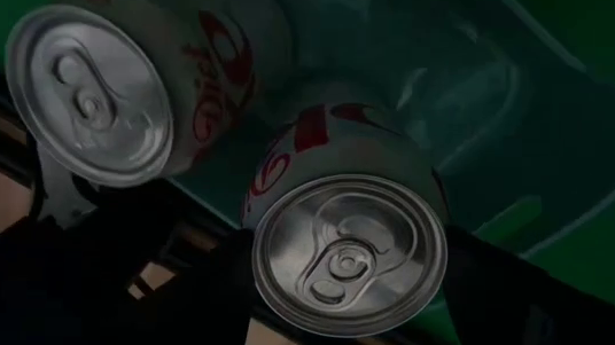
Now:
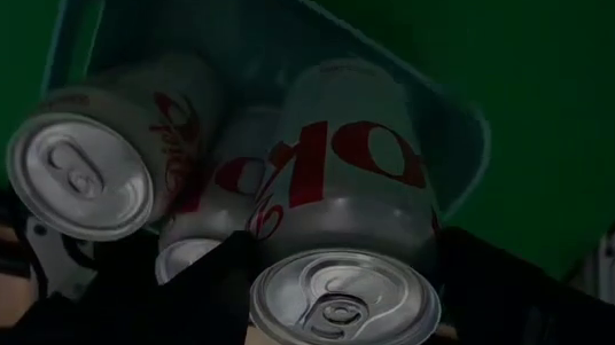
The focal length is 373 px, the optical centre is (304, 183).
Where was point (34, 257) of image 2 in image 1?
[39, 168]
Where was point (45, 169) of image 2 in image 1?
[49, 79]
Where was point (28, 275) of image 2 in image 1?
[29, 186]
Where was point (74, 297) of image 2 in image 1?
[66, 224]
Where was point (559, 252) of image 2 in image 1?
hidden
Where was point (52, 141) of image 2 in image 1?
[61, 46]
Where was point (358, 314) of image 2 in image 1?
moved
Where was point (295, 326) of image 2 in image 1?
moved
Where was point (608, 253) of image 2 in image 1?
out of view
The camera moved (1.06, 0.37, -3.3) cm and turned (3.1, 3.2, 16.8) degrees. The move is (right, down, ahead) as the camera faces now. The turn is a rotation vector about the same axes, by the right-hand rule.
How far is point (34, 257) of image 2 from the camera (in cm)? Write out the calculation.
In image 1: (39, 168)
Lens distortion: small
Without the rotation = (39, 168) rotated by (-3.1, -3.2, -16.8) degrees = (16, 272)
Disparity in x = 16 - 34 = -18 px
Pixels from centre = 16 - 304 = -288 px
Depth = (focal length * move right - pixels from centre * move ahead) / disparity = (373 * 1.06 - (-288) * (-3.3)) / (-18) = (395.38 - 950.4) / (-18) = -555.02 / (-18) = 30.8 cm
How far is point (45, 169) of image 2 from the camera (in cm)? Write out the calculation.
In image 1: (49, 79)
Lens distortion: small
Without the rotation = (49, 79) rotated by (-3.1, -3.2, -16.8) degrees = (2, 180)
Disparity in x = 2 - 45 = -43 px
Pixels from centre = 2 - 304 = -302 px
Depth = (focal length * move right - pixels from centre * move ahead) / disparity = (373 * 1.06 - (-302) * (-3.3)) / (-43) = (395.38 - 996.6) / (-43) = -601.22 / (-43) = 14.0 cm
